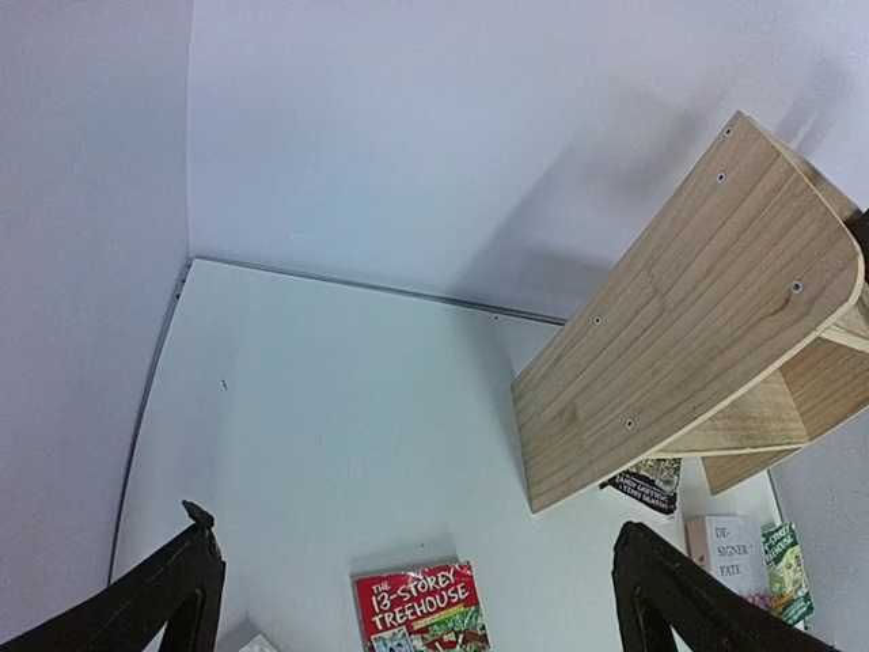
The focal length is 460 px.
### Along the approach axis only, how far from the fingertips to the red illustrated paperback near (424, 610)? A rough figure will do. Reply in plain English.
The forward distance from the fingertips along the approach axis to the red illustrated paperback near (424, 610) is 19cm.

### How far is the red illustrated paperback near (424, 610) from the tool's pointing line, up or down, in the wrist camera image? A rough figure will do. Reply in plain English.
The up/down move of the end effector in its own frame that lines it up with the red illustrated paperback near (424, 610) is 38cm down.

